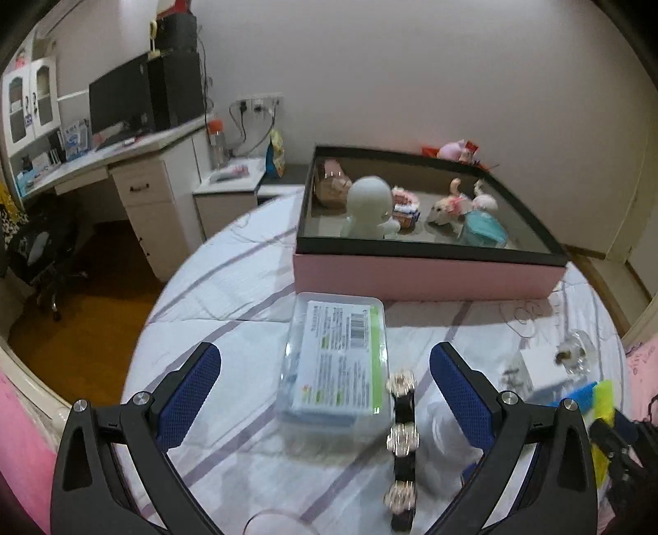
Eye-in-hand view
### Depth to pixel (x=293, y=133), please. Report lengths in inches. No need to be exact. Write numbers in words.
Forty-five inches

### Pixel (x=249, y=93) and pixel (x=397, y=359): which of them is farther from the lens?
Pixel (x=249, y=93)

### how far away is pixel (x=346, y=273) from pixel (x=249, y=93)
Report lengths in inches. No need to be exact. Write numbers in words.
Forty-nine inches

### Depth estimate for pixel (x=156, y=365), please. Report lengths in inches. No need to be exact. Write numbers in words.
Six inches

